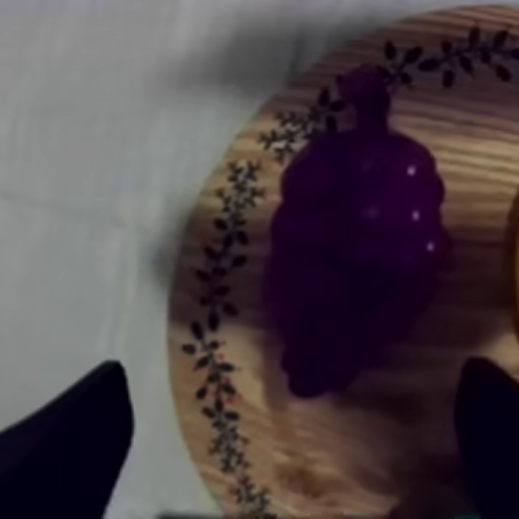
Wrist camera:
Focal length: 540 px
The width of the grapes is 6.5 cm.
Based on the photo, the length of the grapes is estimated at 13.0 cm.
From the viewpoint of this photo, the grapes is 18.0 cm away.
